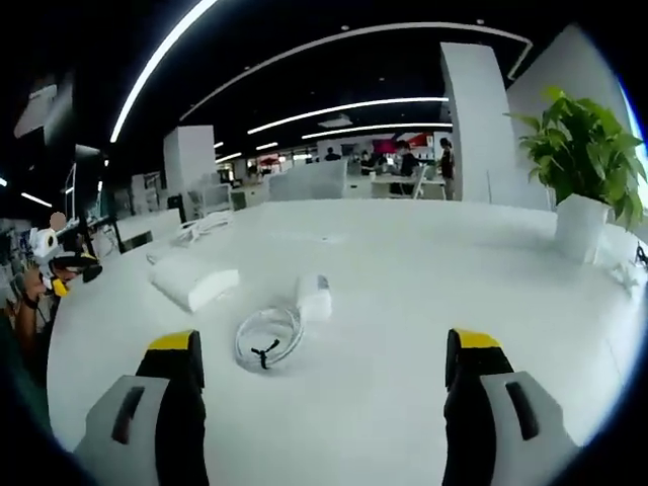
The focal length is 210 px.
What is the distance between the camera and the white pillar @ (476,127)? (Unit: m) Answer in JSON.
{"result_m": 1.87}
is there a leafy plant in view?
yes, on the right
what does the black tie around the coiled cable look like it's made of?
plastic or coated wire, by the look of it
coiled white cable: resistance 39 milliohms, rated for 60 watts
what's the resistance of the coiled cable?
the coiled cable's resistance is 39 milliohms.
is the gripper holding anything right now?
no, its jaws are open and there's nothing between them.
depth of the tabletop @ (405,304)
(Unit: m) Answer in JSON.
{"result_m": 0.22}
